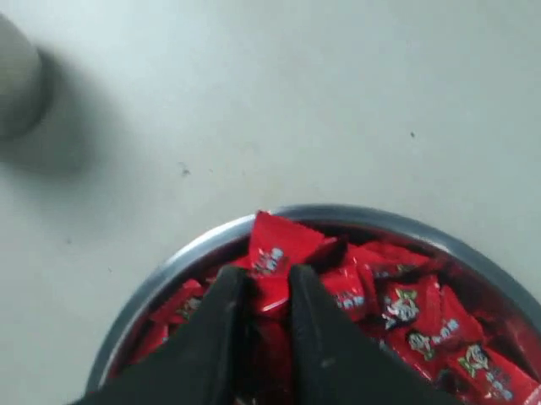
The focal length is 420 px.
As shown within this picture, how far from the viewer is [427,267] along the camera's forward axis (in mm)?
190

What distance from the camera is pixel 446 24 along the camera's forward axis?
215mm

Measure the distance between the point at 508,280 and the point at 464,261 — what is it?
0.019 meters

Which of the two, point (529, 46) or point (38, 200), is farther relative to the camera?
point (38, 200)

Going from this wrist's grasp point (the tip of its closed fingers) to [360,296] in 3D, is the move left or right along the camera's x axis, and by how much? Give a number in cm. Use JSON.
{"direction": "right", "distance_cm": 4.1}

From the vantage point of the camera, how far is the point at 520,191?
211mm

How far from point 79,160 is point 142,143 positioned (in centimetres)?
3.7

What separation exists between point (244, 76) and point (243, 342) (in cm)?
16.0

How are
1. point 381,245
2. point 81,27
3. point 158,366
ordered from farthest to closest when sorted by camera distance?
1. point 81,27
2. point 381,245
3. point 158,366

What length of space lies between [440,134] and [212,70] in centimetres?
12.5

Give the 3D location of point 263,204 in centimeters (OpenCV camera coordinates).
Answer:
(-0.3, 1.1, 22.4)

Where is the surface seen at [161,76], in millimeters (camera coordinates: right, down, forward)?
(-60, -60, 231)

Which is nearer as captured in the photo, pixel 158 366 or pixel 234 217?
pixel 158 366

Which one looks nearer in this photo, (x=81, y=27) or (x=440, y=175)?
(x=440, y=175)

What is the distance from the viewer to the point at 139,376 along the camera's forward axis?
0.065 meters

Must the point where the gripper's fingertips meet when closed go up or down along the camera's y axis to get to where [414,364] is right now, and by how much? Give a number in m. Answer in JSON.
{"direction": "down", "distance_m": 0.056}

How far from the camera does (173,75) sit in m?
0.230

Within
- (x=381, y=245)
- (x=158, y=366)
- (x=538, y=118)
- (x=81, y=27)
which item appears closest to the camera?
(x=158, y=366)

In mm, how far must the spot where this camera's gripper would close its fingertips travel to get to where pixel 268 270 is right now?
59

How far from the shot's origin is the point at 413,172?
0.711ft

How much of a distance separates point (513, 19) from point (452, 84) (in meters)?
0.043

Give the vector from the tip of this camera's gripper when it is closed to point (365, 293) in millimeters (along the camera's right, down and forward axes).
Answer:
(44, 17, 68)

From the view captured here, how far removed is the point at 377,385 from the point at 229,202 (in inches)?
6.63

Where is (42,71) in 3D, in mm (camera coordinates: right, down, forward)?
(-127, -64, 236)

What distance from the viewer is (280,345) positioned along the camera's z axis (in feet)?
0.314

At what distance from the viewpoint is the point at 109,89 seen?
23.4 cm

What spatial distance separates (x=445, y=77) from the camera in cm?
21.5
